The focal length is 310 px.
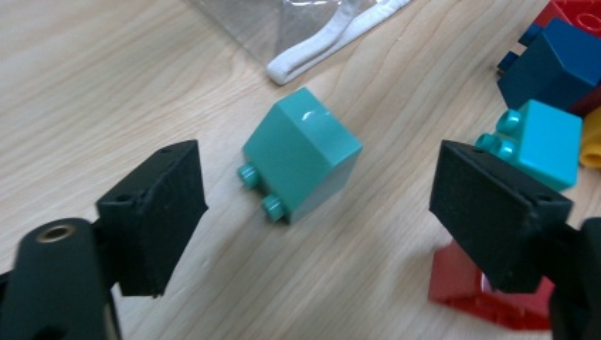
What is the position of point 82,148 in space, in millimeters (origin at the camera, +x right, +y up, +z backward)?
(-91, 9, -128)

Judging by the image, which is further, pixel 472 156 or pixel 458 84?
pixel 458 84

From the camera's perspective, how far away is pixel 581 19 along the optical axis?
156 millimetres

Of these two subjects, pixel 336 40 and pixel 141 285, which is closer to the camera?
pixel 141 285

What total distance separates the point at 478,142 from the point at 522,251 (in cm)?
8.3

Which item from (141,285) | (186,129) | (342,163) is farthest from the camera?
(186,129)

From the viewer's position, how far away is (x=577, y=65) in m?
0.124

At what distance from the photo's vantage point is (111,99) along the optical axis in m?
0.140

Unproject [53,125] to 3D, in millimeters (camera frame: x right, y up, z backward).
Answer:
(-107, 19, -132)

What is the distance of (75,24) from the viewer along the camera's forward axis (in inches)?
6.28

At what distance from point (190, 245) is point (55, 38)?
0.433 feet

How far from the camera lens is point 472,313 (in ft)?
0.349

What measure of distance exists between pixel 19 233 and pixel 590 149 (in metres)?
0.233

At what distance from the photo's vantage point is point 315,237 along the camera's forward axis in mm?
117

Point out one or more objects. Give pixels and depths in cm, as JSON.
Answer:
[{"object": "teal brick", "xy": [301, 152], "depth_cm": 10.2}, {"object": "bench", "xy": [107, 85], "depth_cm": 14.3}]

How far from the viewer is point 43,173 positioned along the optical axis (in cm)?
12.1

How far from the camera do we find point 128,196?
0.065 metres

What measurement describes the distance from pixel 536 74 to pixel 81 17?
0.742 ft
